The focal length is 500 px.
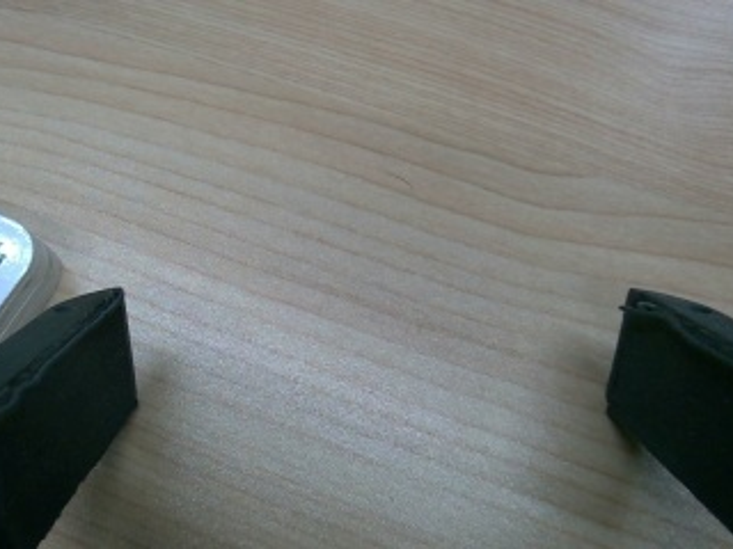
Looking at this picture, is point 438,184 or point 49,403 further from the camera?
point 438,184

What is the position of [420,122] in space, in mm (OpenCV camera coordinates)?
(13, -39, 129)

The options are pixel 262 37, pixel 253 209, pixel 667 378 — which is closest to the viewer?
pixel 667 378

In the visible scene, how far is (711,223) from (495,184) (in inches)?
1.94

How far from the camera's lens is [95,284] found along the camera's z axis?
0.335 ft

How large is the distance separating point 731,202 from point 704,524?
0.07 m

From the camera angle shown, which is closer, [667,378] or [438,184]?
[667,378]

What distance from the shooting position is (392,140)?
0.411 ft

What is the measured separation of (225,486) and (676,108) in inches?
5.60

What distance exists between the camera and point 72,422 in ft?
0.20

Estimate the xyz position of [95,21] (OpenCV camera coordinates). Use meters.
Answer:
(-0.079, -0.074, 0.138)

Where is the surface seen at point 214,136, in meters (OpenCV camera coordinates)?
(-0.038, -0.035, 0.122)

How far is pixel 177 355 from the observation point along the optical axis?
0.317 ft

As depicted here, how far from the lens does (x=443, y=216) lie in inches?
4.57

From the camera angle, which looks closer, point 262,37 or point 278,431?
point 278,431

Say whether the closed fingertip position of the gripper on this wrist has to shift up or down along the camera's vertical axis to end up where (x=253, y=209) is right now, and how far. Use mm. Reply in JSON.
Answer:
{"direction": "up", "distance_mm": 24}

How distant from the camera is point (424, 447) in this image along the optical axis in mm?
93

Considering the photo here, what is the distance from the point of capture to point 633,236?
0.384 ft

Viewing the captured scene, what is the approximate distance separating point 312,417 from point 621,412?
0.06 metres

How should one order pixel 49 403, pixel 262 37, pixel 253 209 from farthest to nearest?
pixel 262 37 > pixel 253 209 > pixel 49 403

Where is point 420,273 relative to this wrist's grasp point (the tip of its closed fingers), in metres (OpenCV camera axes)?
(0.012, -0.009, -0.004)

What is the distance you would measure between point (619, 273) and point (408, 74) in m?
0.07

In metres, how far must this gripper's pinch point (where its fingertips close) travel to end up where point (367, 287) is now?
0.008

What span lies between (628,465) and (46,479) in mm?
95

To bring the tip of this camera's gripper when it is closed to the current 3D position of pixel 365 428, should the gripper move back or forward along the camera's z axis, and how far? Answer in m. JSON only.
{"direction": "back", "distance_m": 0.019}

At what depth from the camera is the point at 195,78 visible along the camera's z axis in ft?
0.43

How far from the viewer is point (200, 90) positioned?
0.423 ft
